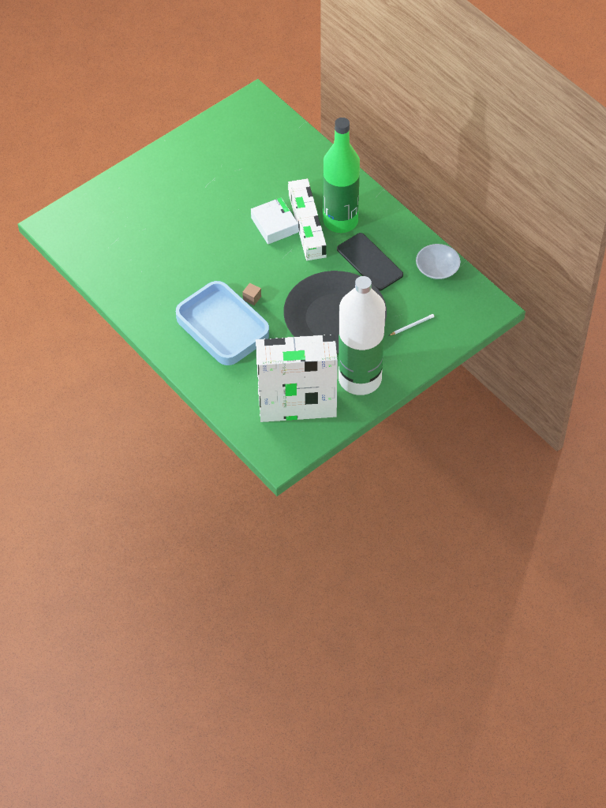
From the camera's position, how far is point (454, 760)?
12.558ft

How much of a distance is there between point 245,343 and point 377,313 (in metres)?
0.373

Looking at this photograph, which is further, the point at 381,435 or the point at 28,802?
the point at 381,435

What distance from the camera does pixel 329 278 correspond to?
3634 mm

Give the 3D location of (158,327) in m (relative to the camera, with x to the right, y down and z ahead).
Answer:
(-0.300, -0.158, 3.588)

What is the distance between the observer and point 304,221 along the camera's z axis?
3.693 meters

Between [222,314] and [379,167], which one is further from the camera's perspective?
[379,167]

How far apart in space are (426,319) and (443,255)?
0.571 ft

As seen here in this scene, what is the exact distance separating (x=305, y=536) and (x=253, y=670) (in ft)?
1.211

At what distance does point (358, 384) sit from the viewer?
11.347 feet

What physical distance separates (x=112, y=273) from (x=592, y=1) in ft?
7.137

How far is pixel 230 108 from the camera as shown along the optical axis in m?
3.935

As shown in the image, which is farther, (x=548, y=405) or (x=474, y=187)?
(x=548, y=405)

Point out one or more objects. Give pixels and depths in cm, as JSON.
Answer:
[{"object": "bottle", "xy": [361, 338], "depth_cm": 333.0}]

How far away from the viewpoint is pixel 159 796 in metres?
3.786

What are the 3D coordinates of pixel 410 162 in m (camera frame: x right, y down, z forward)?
(0.253, -0.566, 4.059)

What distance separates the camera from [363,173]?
3.822 metres

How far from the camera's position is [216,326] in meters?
3.585
